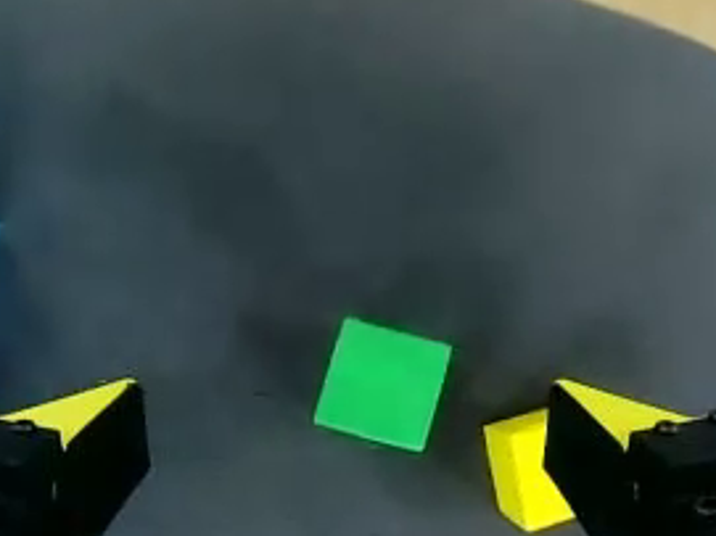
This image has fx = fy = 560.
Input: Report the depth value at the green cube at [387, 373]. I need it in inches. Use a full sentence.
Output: The distance from the camera to the green cube at [387, 373] is 5.5 in.
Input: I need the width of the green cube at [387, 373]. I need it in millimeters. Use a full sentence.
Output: The green cube at [387, 373] has a width of 29 mm.
